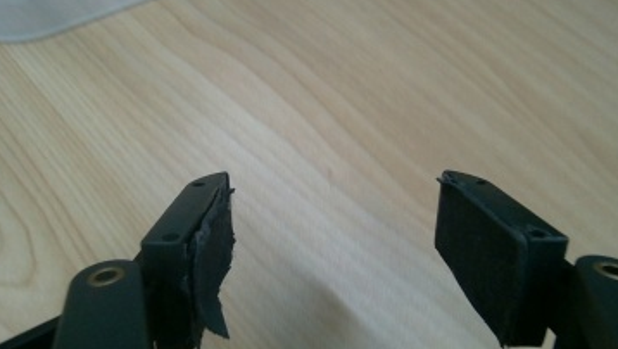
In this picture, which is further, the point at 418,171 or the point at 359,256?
the point at 418,171

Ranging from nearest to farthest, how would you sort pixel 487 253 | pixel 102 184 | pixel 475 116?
1. pixel 487 253
2. pixel 102 184
3. pixel 475 116

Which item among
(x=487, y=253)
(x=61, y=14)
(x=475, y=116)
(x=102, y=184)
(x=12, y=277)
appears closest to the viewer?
(x=487, y=253)

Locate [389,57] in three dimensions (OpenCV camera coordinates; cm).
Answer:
(4.5, -6.5, 20.8)

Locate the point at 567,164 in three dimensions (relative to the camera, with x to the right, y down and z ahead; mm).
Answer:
(137, -5, 200)

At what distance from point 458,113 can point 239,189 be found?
0.124 m

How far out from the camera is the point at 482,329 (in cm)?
14.5

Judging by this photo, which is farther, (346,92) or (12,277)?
(346,92)

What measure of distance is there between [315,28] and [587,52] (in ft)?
0.653

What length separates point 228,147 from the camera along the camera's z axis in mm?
157

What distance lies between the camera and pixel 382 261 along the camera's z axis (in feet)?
0.489

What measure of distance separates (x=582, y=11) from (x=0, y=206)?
1.256 feet

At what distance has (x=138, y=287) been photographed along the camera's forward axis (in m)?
0.061

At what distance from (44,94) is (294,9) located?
0.429ft

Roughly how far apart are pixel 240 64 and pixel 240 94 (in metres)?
0.018

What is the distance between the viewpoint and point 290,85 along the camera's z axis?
0.596ft

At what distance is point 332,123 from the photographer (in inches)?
6.93

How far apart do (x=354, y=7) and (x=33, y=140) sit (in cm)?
17.9

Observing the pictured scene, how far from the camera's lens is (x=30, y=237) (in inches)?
4.85

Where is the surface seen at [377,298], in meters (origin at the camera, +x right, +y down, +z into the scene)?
(0.026, 0.046, 0.142)

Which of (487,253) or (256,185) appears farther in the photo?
(256,185)

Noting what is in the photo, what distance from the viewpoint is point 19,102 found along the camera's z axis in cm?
14.5

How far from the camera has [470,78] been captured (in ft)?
0.707
